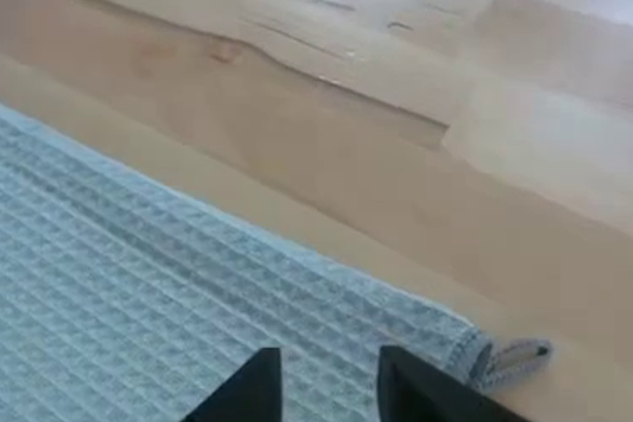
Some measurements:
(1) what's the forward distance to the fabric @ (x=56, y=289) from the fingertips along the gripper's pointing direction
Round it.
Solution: Around 10 cm forward.
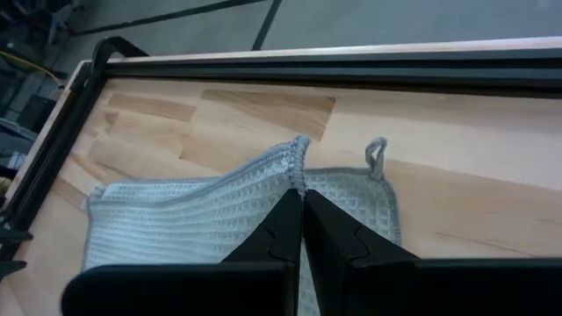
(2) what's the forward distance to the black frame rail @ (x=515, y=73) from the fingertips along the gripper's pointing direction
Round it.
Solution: Around 7 cm forward.
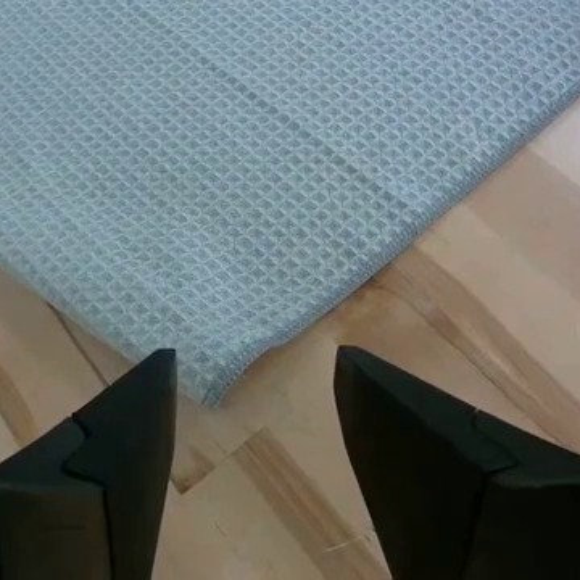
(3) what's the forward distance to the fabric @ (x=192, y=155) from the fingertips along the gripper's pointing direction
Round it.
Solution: Around 17 cm forward.
